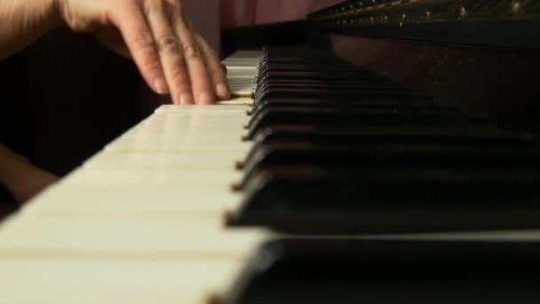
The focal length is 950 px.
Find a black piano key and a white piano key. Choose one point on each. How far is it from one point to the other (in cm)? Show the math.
Black piano key: pixel (361, 119), depth ≈ 33.2 cm
White piano key: pixel (138, 203), depth ≈ 25.2 cm
Difference across the image ≈ 7.2 cm
Depth difference = 33.2 - 25.2 = 8.0 cm
Total distance = sqrt(difference across the image^2 + depth difference^2) = sqrt(7.2^2 + 8.0^2) = 10.8 cm
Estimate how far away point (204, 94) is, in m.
0.439
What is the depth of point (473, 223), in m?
0.243
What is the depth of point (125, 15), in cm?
46.5
